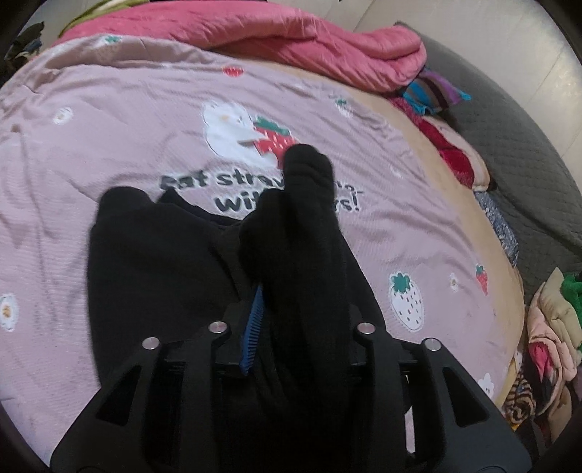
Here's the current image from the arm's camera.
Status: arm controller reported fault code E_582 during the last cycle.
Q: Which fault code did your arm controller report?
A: My arm controller reported fault code E_582.
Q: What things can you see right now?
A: Black cloth, patterned sheet, pink fabric, gripper, grey padded edge
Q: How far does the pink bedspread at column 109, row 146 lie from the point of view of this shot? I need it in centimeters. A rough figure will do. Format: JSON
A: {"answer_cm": 18}
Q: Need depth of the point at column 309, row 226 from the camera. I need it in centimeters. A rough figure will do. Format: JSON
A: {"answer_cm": 11}
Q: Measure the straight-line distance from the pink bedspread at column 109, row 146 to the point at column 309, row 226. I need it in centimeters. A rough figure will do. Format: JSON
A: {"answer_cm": 25}
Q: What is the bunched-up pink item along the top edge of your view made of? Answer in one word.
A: Fabric
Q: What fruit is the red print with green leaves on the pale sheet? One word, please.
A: Strawberry
